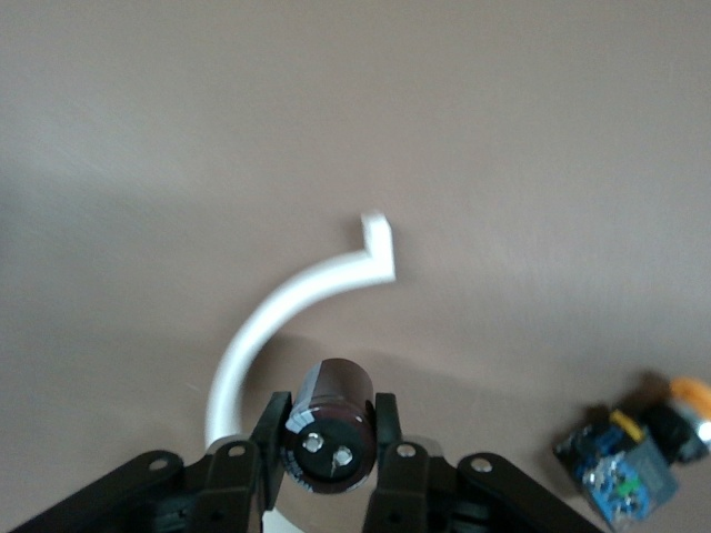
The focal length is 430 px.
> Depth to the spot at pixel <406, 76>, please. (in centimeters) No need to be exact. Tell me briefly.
About 21 centimetres.
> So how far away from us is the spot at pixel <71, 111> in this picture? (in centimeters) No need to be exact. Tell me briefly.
It's 20 centimetres away.
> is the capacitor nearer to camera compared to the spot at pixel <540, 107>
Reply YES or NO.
YES.
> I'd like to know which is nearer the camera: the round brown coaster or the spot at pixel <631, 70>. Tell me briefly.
The camera can't see the round brown coaster from here.
